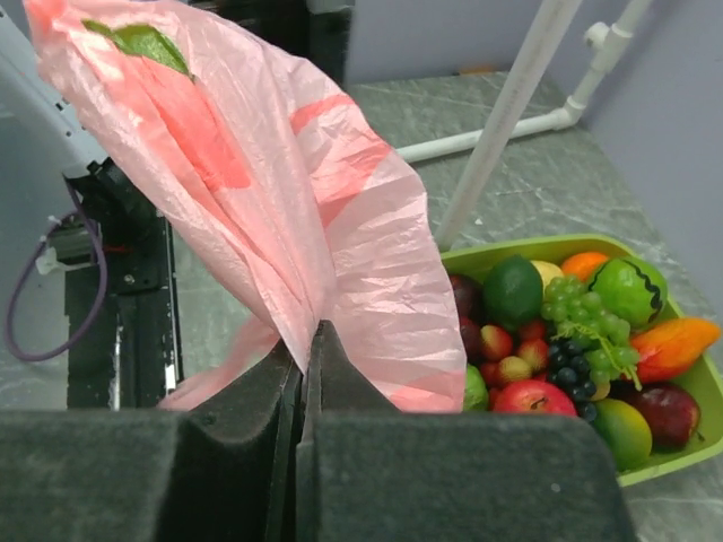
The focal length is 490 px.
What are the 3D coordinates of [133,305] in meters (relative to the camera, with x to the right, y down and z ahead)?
(-0.283, 0.043, 0.591)

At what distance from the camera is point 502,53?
0.94 m

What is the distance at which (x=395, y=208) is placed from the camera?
0.546 ft

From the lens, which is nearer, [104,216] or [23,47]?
[23,47]

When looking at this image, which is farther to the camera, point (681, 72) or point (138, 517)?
point (681, 72)

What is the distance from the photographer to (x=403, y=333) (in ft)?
0.54

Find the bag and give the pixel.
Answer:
(296,192)

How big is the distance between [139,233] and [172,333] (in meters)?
0.14

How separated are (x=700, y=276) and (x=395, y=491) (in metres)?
0.83

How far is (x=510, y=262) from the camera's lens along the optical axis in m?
0.57

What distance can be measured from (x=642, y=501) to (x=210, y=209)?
61.2 cm

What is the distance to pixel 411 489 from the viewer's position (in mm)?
30

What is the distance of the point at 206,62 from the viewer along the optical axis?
13.0 cm

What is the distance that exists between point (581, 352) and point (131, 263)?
53.8 centimetres

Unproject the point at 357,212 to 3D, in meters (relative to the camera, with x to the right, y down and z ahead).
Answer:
(-0.002, -0.019, 0.163)

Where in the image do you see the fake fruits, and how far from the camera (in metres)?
(567, 328), 0.527 metres

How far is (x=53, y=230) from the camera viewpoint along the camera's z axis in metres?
0.62

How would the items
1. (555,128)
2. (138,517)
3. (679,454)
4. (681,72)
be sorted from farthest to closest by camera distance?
1. (555,128)
2. (681,72)
3. (679,454)
4. (138,517)

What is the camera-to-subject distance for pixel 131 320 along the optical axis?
1.901 ft
